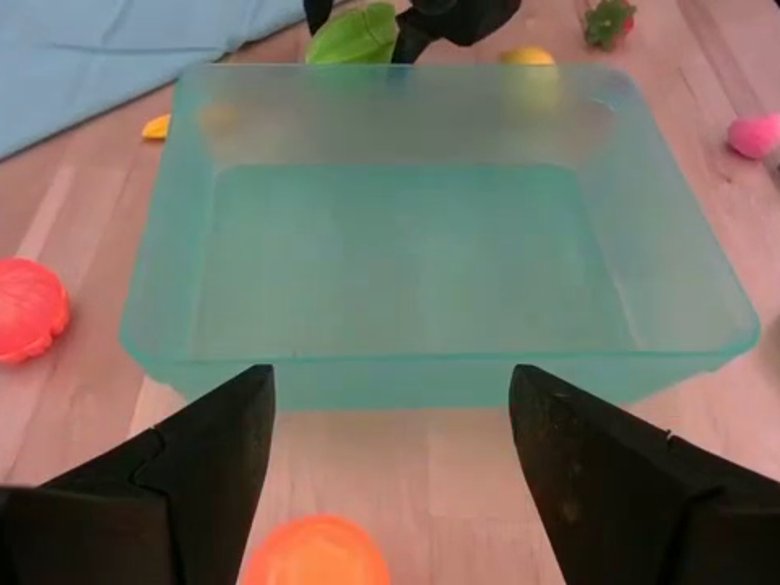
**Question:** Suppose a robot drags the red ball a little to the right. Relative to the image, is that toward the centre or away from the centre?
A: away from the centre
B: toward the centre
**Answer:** B

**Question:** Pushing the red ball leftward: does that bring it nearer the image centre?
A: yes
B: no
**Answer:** B

